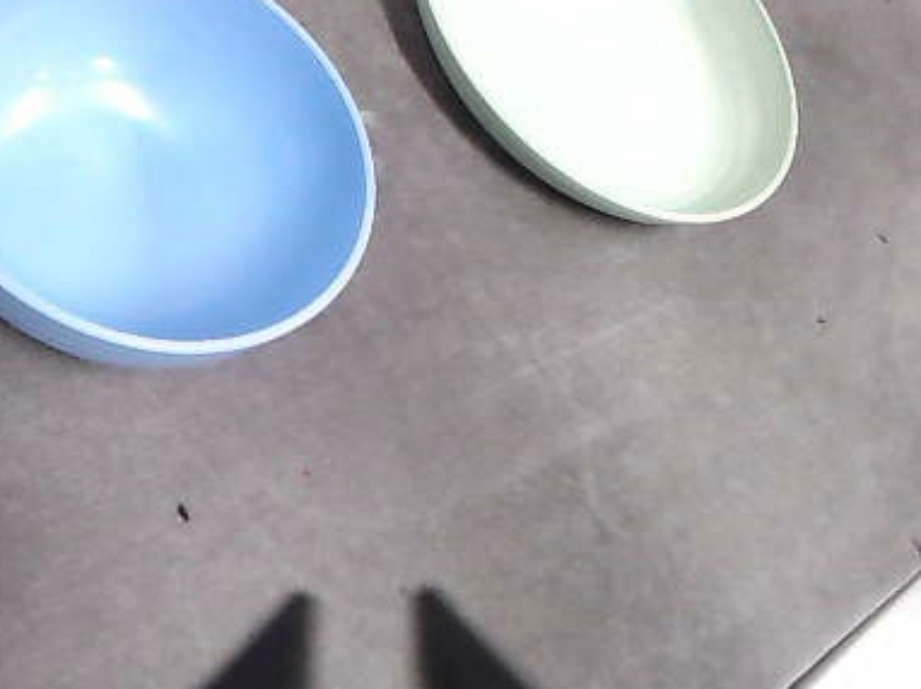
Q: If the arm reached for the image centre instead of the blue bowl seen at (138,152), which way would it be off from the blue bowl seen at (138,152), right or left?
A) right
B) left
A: A) right
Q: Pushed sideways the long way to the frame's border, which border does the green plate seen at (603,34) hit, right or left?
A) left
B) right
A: A) left
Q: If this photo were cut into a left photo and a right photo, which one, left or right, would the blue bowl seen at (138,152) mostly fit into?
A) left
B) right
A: A) left
